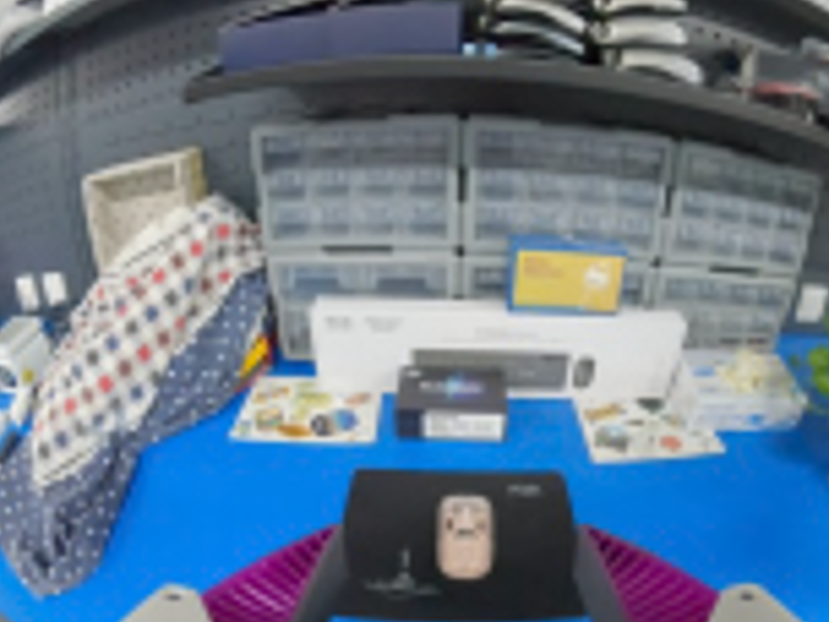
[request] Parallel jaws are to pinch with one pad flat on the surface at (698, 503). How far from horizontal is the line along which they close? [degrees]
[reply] 90 degrees
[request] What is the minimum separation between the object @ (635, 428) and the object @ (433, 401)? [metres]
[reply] 0.118 metres
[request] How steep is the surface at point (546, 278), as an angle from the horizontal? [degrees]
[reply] 90 degrees
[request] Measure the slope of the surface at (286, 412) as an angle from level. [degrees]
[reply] 1 degree
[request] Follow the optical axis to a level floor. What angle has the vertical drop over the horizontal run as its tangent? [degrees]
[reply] 27 degrees
